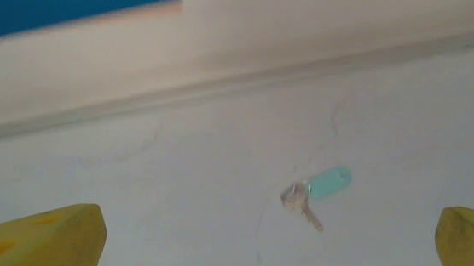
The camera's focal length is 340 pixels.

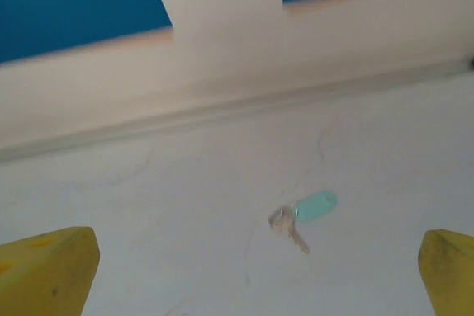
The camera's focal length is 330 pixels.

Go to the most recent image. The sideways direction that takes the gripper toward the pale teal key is right.
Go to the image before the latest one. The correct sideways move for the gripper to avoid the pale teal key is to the left.
